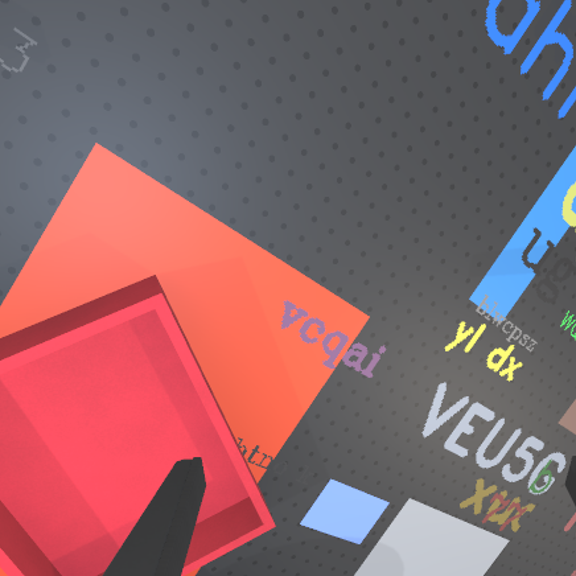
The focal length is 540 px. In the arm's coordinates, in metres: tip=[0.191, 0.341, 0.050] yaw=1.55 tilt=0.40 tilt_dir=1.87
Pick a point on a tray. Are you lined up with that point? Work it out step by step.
Tray: at (73, 443)
Spot straight below the gripper: (263, 317)
Error right in the image: about -0.073 m
Error up in the image: about -0.036 m
Image right, in the arm's axes = (cos(yaw), sin(yaw)) = (cos(1.55), sin(1.55)) = (0.021, 1.000)
Image up, in the arm's axes = (-sin(yaw), cos(yaw)) = (-1.000, 0.021)
Move = error right * image right + error up * image up = -0.073 * (0.021, 1.000) + (-0.036) * (-1.000, 0.021) = (0.034, -0.074) m
Goal = tip + move = (0.191, 0.341) + (0.034, -0.074) = (0.225, 0.267) m
Length of the move = sqrt(0.034^2 + (-0.074)^2) = 0.081 m
Lined up (within 0.02 m)? 0.081 >= 0.02, so no
